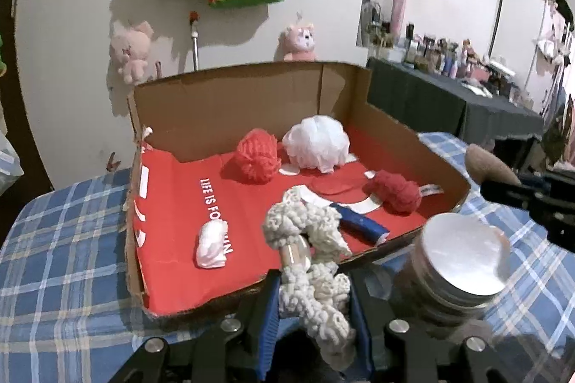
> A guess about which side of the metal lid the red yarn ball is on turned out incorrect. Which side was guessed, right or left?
right
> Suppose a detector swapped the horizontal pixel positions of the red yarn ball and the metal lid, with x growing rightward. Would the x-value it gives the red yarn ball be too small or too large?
too large
